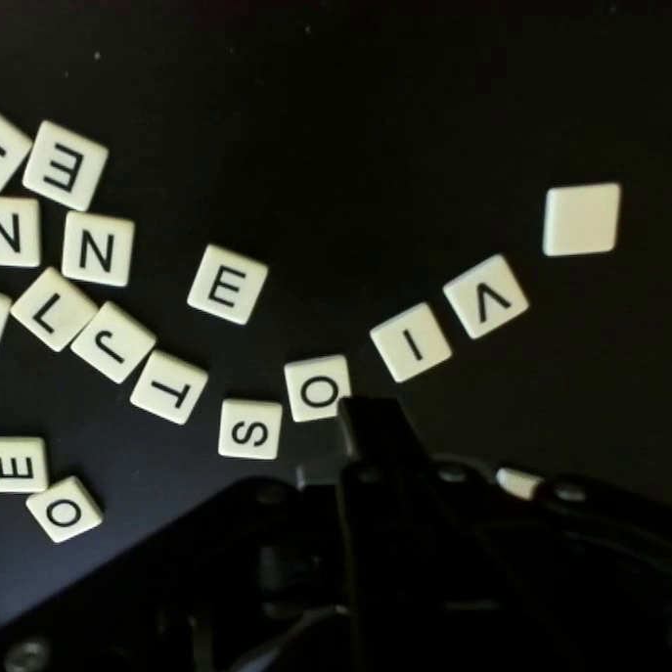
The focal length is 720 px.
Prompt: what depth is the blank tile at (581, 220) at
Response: 201 mm

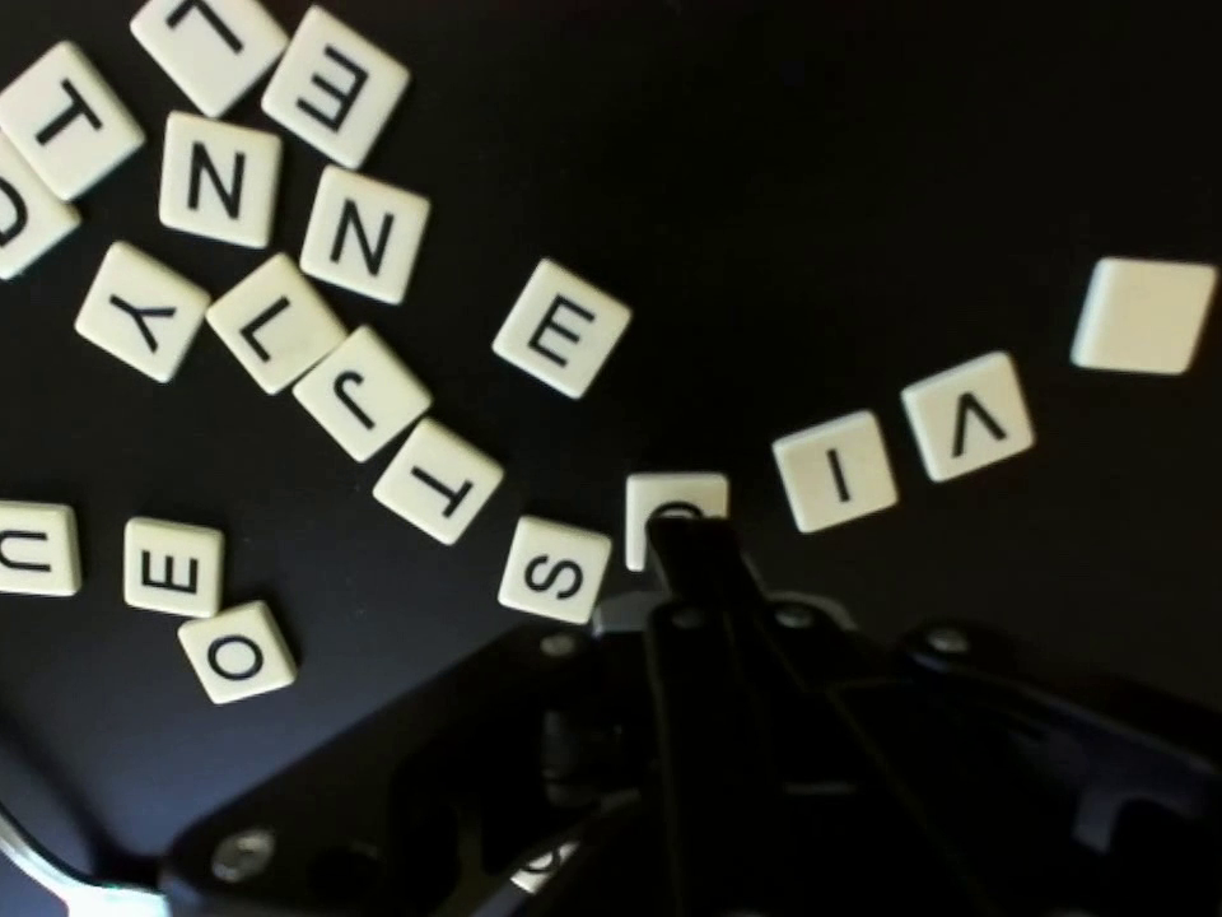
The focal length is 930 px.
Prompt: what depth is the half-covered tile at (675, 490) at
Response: 177 mm

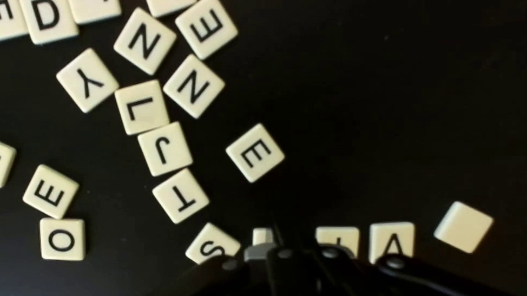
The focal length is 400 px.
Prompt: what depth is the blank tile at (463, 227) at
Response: 180 mm

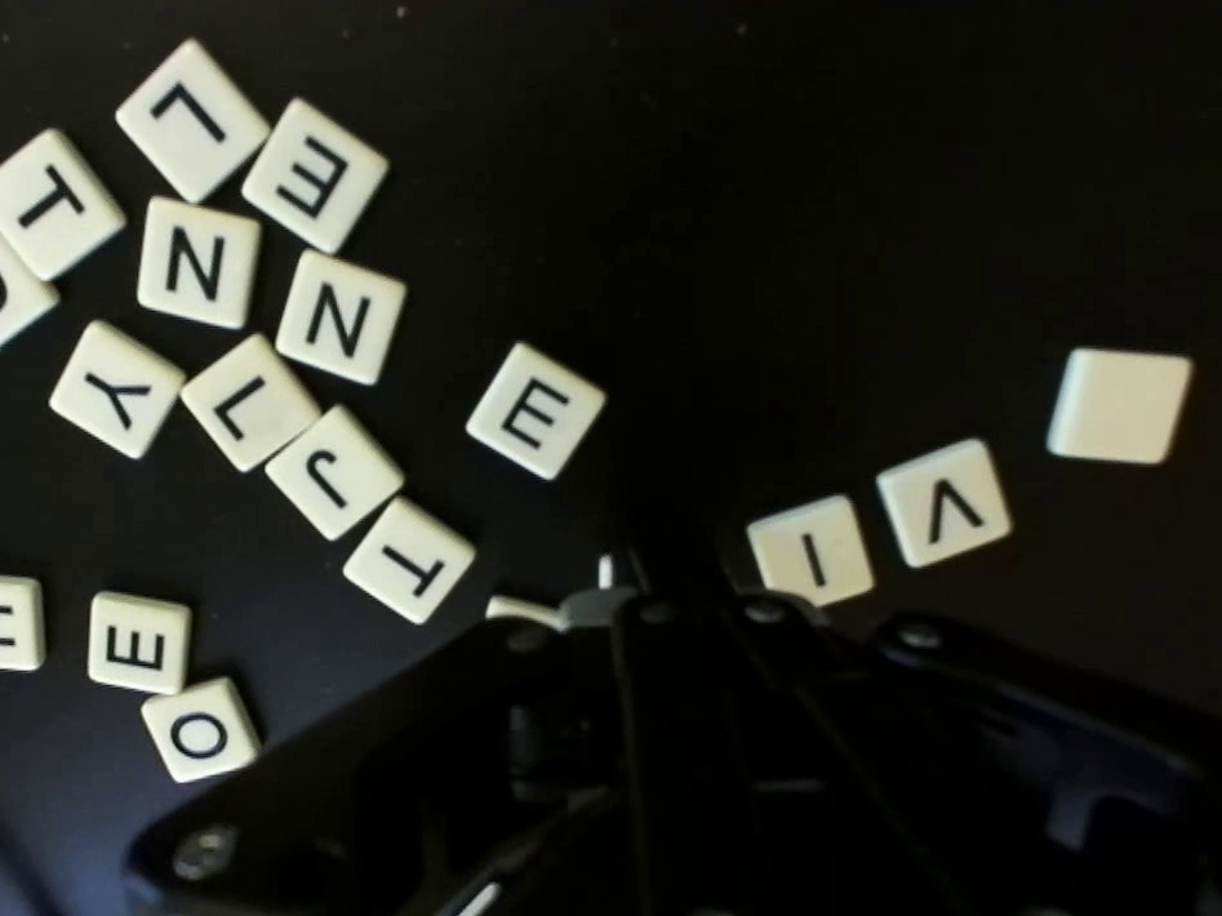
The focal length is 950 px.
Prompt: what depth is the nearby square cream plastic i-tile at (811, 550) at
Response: 174 mm

